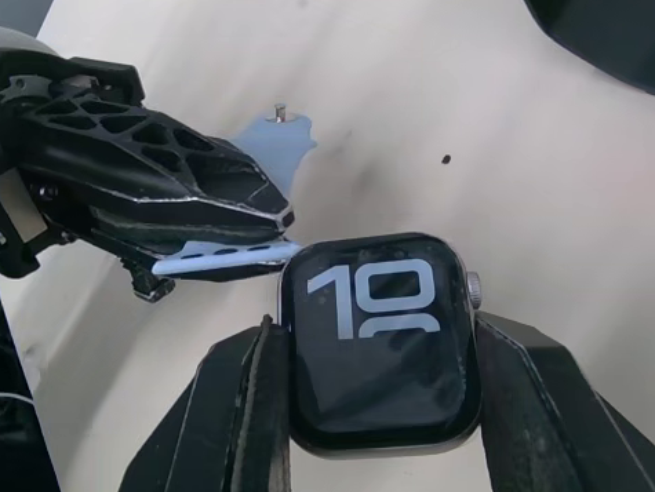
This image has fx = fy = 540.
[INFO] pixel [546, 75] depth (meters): 0.16
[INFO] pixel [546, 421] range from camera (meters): 0.06
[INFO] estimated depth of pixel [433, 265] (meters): 0.10
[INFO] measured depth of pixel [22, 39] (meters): 0.17
